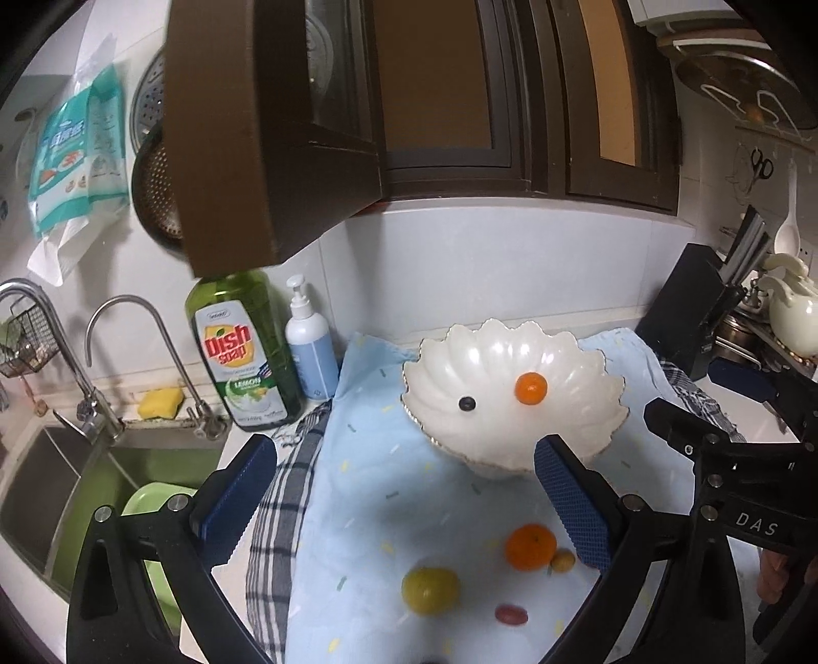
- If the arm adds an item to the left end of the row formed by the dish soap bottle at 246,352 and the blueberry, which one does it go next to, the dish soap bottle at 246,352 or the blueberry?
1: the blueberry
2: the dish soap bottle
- 2
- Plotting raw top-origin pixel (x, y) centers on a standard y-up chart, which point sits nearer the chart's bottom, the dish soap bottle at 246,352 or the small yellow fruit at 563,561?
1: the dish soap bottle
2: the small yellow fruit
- 1
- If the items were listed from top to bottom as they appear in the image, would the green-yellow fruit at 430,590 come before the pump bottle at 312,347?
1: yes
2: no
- 2
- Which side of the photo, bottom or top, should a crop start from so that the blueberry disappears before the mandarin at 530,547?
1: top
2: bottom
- 1
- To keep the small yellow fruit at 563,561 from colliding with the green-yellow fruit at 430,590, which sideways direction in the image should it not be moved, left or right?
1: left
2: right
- 1
